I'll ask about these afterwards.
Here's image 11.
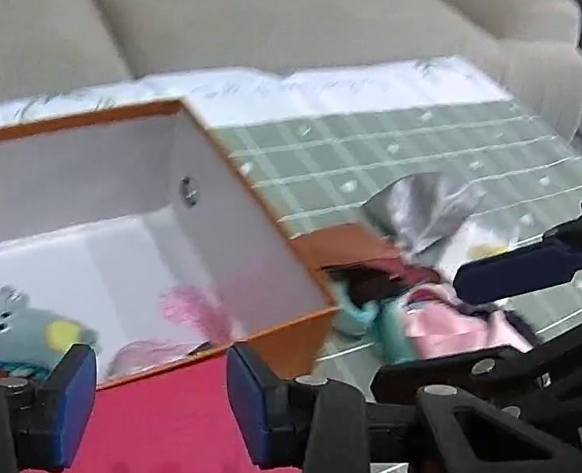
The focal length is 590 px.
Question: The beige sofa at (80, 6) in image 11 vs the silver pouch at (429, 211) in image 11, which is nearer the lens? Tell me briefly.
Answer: The silver pouch is nearer.

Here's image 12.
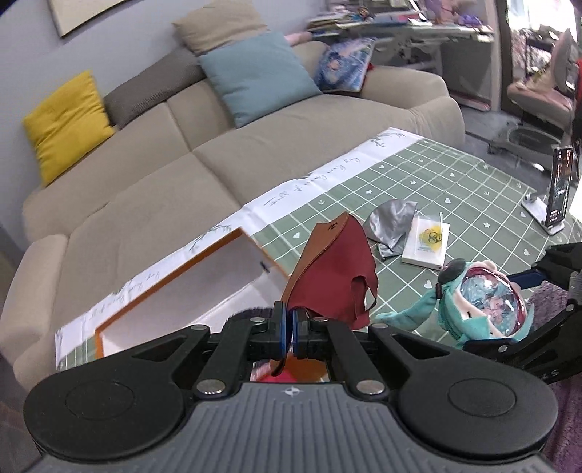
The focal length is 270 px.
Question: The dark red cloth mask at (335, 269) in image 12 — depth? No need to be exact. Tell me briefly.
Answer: It's 0.15 m away.

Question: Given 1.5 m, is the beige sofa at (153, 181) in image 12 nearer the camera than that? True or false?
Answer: true

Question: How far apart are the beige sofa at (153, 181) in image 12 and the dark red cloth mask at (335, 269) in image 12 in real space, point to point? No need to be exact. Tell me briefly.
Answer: About 0.97 m.

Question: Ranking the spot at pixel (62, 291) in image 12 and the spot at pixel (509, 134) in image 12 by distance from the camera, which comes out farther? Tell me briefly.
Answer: Probably the spot at pixel (509, 134) in image 12.

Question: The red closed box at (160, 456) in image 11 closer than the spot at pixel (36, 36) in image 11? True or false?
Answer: true

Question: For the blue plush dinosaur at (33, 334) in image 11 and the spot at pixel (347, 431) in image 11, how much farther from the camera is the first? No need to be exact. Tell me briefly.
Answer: 0.25 m farther.

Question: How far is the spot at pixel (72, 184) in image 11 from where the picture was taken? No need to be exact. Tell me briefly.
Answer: It's about 0.41 m away.

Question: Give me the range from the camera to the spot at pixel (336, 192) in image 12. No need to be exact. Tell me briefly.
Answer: About 0.57 m from the camera.

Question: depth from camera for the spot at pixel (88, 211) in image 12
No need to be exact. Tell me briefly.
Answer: I'd estimate 0.95 m.

